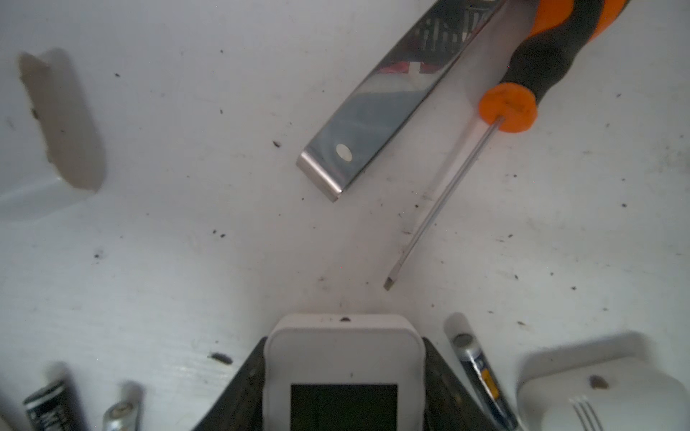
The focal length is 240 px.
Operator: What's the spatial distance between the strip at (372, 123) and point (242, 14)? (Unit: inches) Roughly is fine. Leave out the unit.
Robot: 3
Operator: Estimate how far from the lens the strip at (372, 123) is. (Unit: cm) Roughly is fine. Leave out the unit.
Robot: 8
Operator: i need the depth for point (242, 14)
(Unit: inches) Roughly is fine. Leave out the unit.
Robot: 4
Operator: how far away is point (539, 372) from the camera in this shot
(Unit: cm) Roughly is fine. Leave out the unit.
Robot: 10
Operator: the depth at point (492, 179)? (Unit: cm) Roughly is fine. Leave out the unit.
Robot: 10
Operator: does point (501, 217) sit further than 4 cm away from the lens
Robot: yes
